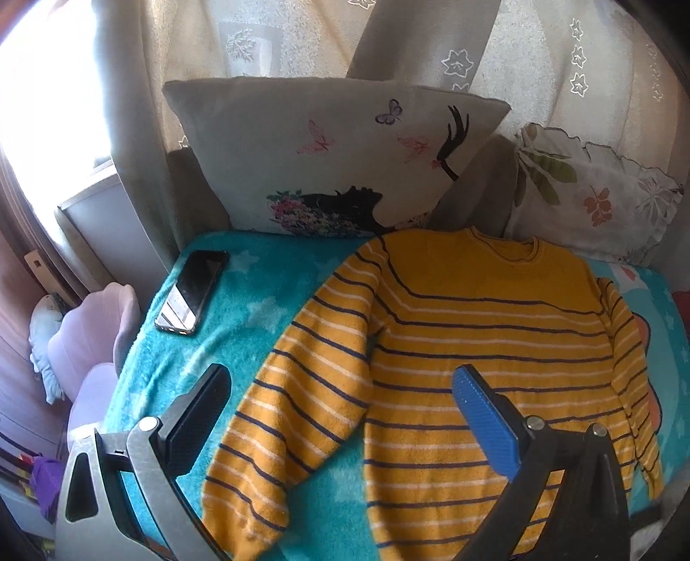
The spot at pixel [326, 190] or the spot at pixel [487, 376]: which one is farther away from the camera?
spot at pixel [326, 190]
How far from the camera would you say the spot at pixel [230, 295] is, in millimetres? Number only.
361
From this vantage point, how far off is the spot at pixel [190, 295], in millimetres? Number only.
356
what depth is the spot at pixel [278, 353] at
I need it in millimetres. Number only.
285
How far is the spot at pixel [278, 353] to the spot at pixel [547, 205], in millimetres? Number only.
448
